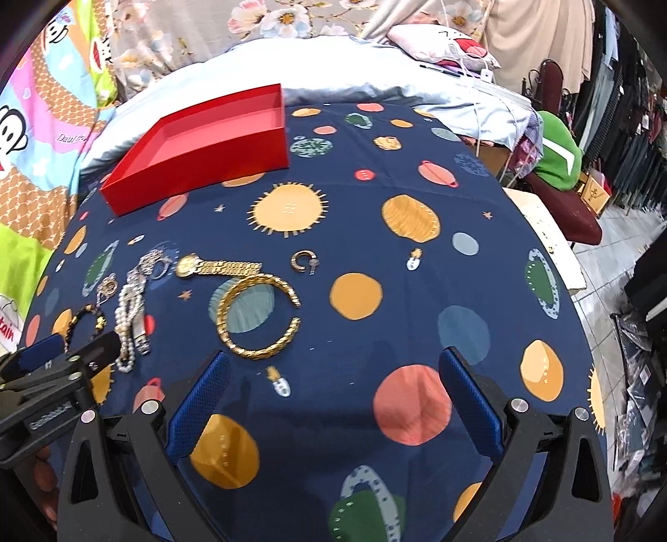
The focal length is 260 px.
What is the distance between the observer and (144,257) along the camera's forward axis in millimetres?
200

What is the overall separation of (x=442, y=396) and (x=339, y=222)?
154mm

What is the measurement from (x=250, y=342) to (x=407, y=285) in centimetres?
11.4

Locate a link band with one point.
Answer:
(216, 265)

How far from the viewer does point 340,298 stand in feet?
0.570

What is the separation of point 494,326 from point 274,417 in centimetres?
15.7

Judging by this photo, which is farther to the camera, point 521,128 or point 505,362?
point 521,128

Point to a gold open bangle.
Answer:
[261,316]

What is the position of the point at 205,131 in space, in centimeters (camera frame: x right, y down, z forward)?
(-22.3, -25.7, 35.2)

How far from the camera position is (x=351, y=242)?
0.200 m

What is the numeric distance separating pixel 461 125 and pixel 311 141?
36.2 cm

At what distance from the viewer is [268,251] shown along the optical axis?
19.8 centimetres

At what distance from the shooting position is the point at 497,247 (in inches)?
7.77

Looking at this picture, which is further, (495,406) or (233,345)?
(233,345)

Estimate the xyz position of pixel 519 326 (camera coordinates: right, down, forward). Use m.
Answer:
(0.138, 0.034, 0.155)

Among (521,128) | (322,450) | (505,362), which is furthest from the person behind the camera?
(521,128)

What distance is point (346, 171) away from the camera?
0.255 metres

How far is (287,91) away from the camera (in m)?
0.378

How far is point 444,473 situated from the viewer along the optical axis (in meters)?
0.107

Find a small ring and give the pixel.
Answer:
[304, 262]
